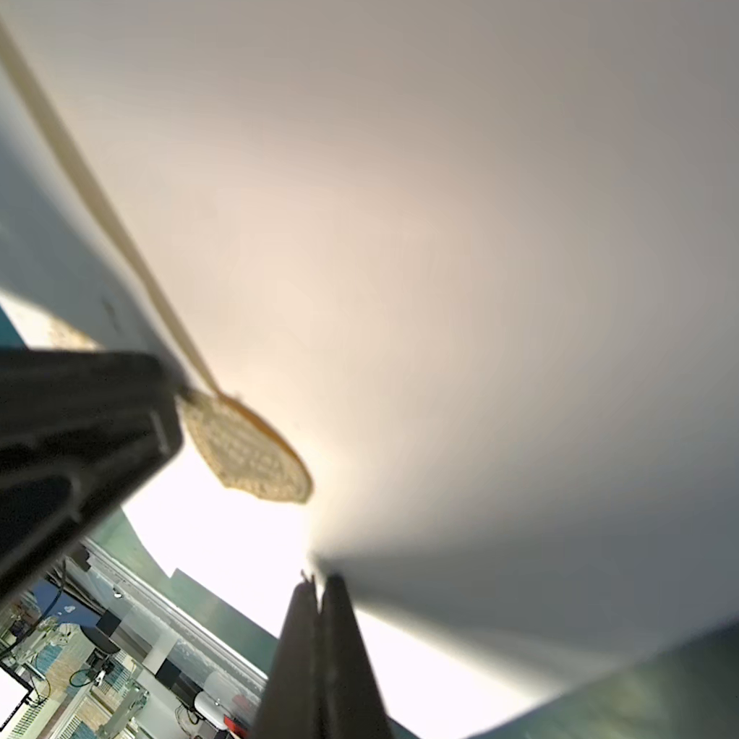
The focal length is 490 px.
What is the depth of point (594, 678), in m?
0.076
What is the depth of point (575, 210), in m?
0.037
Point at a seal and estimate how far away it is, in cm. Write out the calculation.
Position in the image: (246, 459)
Endpoints: (187, 388), (290, 502)
Size in the image = √((290 − 187)² + (502 − 388)²) = 154 px
Real size ≈ 2.8 cm
Distance from the camera = focal length × real size ÷ size in the image = 490 × 2.8 ÷ 154 = 8.9 cm
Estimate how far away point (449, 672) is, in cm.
10.3
